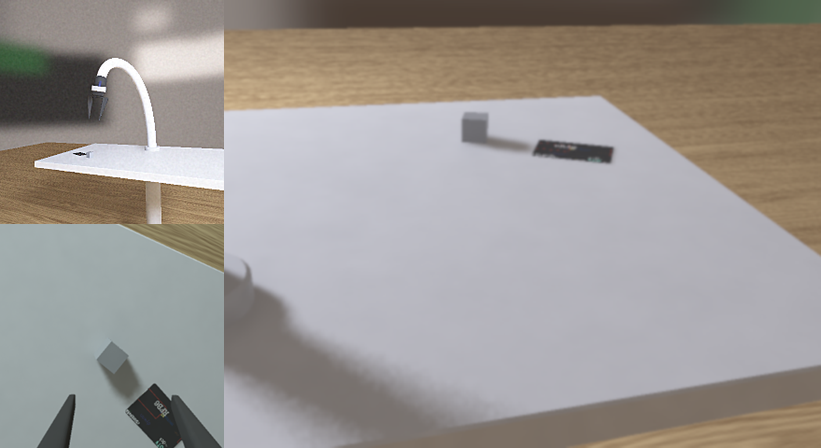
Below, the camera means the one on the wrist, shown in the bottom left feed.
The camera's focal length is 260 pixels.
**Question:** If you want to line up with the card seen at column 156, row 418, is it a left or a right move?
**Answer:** Right

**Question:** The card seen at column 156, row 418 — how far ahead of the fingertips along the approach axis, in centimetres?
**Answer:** 16.9 centimetres

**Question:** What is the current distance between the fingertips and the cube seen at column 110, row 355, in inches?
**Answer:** 6.6 inches

